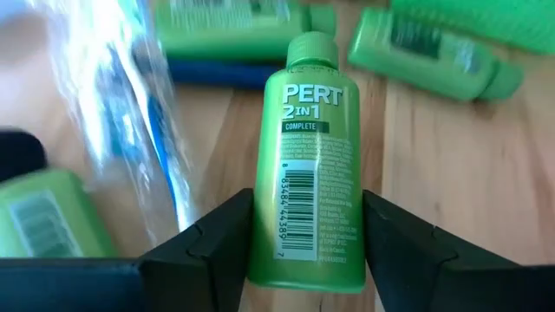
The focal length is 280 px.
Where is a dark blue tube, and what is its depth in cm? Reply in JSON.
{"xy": [221, 73], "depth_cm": 14.3}
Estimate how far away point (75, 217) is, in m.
0.096
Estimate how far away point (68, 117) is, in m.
0.133
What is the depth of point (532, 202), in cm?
15.2
